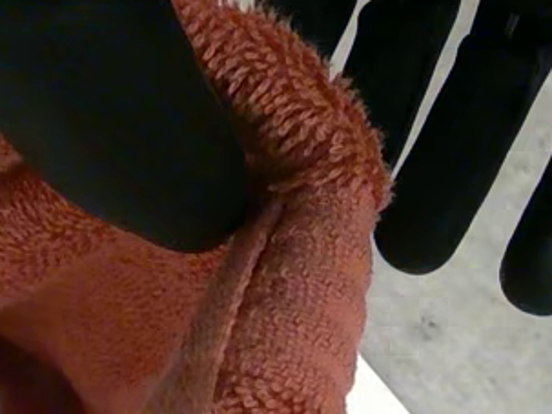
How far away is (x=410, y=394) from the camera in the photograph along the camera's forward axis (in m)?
0.70

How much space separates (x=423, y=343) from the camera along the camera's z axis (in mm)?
693

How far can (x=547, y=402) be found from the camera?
63.5cm

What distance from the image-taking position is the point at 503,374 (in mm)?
654
